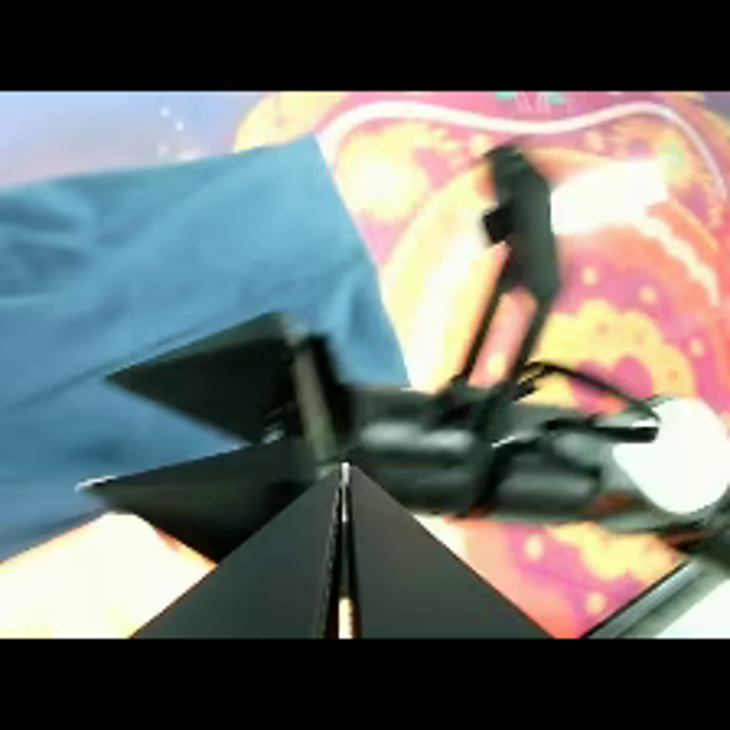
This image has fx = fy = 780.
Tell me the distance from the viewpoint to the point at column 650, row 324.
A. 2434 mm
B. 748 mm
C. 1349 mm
B

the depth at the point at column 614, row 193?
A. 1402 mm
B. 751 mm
B

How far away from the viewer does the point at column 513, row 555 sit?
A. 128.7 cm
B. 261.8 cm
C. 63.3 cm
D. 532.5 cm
C

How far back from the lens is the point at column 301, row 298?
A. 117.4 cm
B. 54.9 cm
B

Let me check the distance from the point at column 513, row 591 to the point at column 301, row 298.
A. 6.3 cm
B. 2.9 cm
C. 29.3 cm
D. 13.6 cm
C

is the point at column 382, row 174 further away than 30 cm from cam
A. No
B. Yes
B

